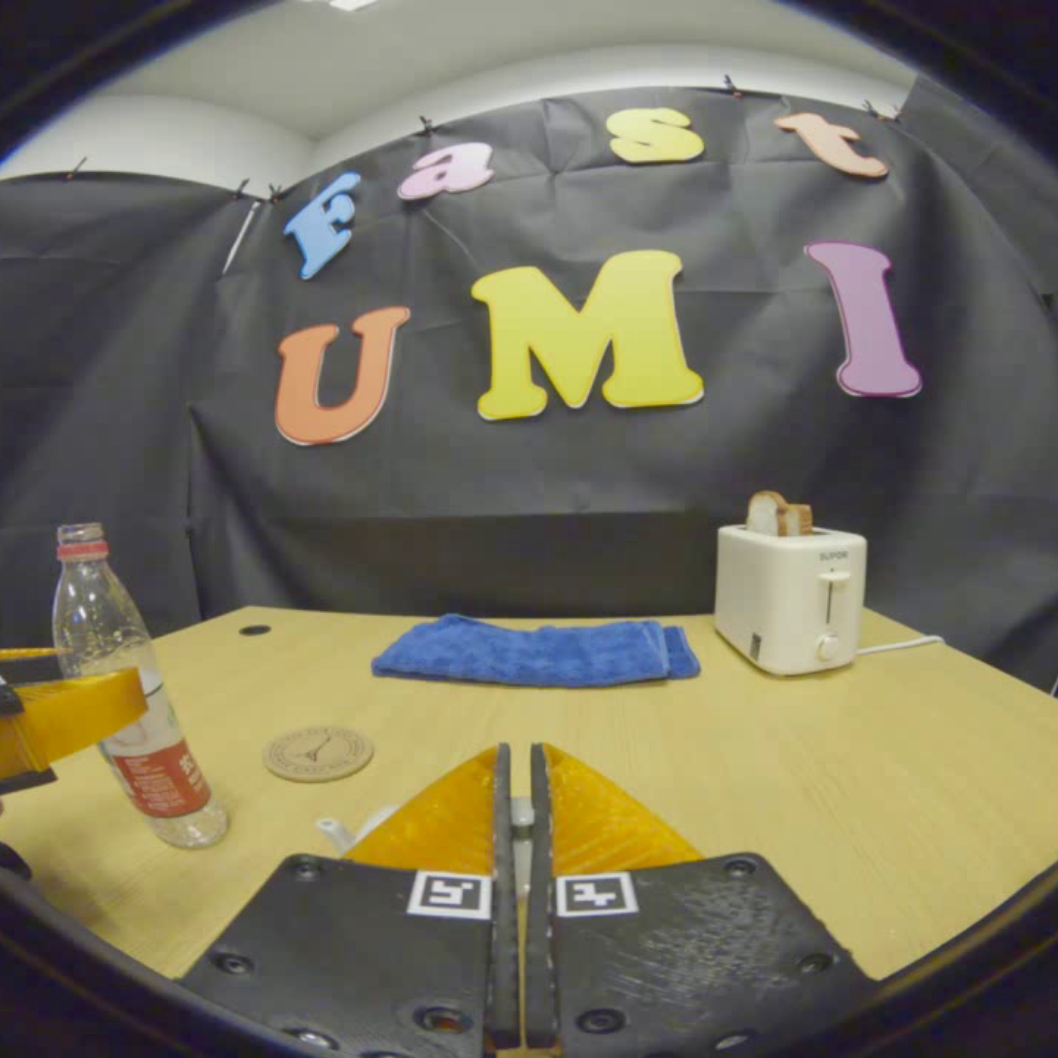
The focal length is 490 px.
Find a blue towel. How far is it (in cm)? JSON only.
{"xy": [535, 651], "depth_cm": 55.1}
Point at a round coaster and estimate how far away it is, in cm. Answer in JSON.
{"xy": [318, 753], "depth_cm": 34.0}
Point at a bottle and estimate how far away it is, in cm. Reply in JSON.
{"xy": [165, 779], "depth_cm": 18.4}
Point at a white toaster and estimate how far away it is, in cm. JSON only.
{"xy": [789, 595], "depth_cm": 41.7}
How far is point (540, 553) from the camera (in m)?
0.769
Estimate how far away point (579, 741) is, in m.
0.365
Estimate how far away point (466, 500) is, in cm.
78.9
